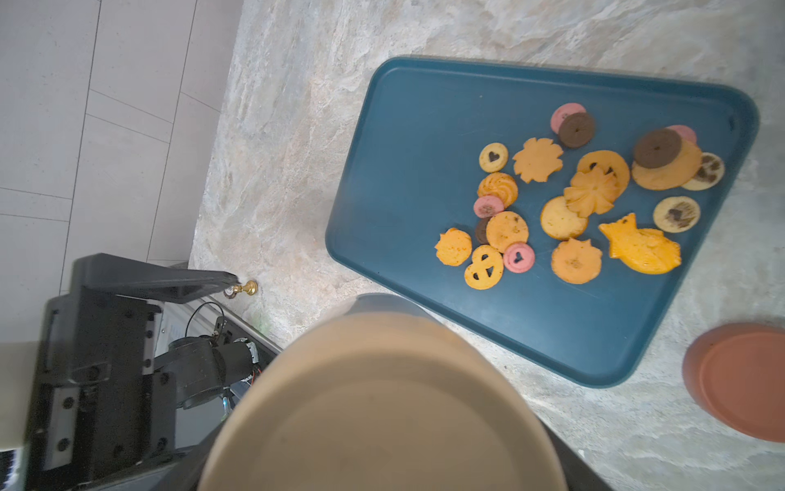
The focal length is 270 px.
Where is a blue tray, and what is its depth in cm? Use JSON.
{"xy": [440, 108], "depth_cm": 35.0}
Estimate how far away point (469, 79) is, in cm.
33.4
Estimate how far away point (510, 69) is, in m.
0.31
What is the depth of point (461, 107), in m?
0.34
